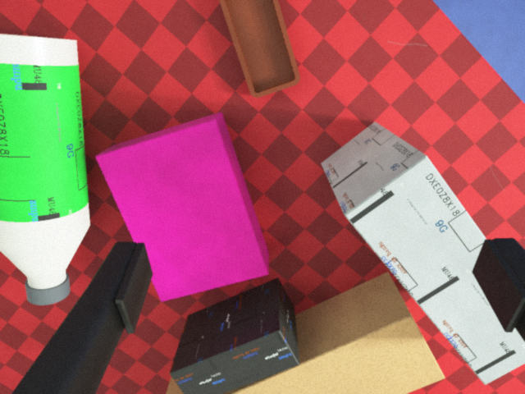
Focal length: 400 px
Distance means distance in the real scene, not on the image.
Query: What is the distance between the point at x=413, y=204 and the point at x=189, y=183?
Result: 148 millimetres
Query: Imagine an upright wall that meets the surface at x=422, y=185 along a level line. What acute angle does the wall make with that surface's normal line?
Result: 0 deg
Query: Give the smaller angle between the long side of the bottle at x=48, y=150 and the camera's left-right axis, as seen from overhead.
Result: 85 deg
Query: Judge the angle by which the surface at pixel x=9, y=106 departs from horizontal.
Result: 15 deg
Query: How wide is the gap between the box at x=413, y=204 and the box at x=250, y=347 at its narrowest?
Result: 89 millimetres
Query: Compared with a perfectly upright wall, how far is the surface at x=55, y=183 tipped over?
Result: 39 deg
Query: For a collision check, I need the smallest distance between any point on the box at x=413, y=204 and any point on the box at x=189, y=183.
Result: 60 millimetres
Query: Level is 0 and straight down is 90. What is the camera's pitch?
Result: 70 deg
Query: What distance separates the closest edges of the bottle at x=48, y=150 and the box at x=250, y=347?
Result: 95 millimetres
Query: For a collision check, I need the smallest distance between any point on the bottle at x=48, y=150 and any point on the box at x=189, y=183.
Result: 11 millimetres
